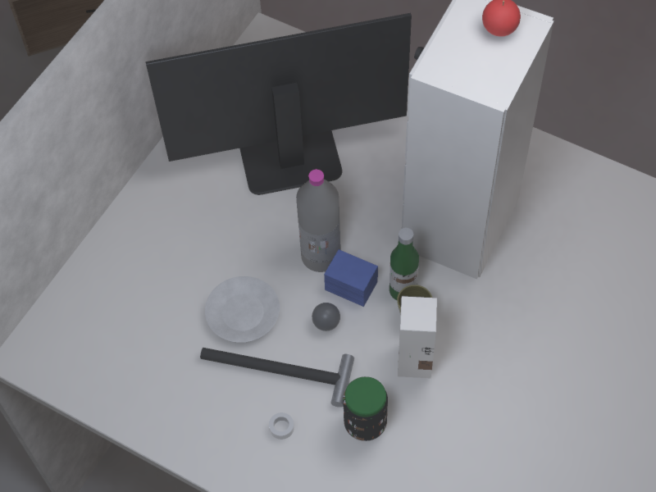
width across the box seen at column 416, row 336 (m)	0.07
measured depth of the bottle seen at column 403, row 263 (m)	2.53
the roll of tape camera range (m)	2.49
